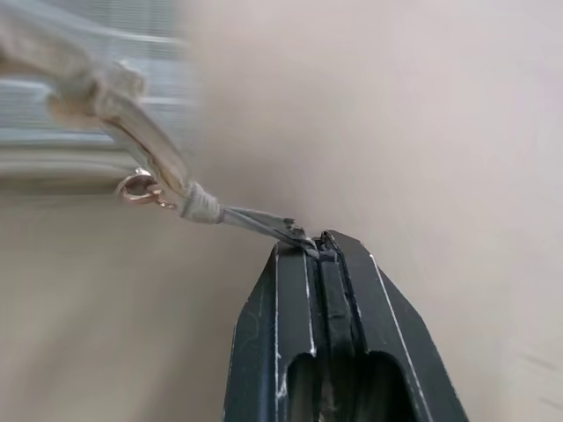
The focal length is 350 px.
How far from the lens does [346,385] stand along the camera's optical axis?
2.36 inches

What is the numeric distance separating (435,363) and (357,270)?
22 mm

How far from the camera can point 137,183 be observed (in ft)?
0.27

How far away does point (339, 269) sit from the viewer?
0.07 meters

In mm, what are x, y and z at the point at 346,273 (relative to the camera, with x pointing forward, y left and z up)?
(71, -14, -13)

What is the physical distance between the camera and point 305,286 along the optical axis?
0.07 metres

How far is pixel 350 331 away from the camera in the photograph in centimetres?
6.1

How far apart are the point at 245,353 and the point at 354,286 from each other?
0.02 metres

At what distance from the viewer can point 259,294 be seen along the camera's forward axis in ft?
0.22

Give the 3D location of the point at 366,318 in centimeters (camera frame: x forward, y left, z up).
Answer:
(6.1, -1.6, -1.9)

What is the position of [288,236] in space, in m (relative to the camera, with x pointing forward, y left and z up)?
(0.079, -0.003, -0.006)

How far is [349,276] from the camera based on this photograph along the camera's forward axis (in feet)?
0.23

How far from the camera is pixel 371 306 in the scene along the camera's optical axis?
0.06 meters

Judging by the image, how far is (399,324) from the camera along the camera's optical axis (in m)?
0.06

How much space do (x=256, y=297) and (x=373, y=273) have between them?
0.02 meters

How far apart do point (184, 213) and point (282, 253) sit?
2.4 centimetres
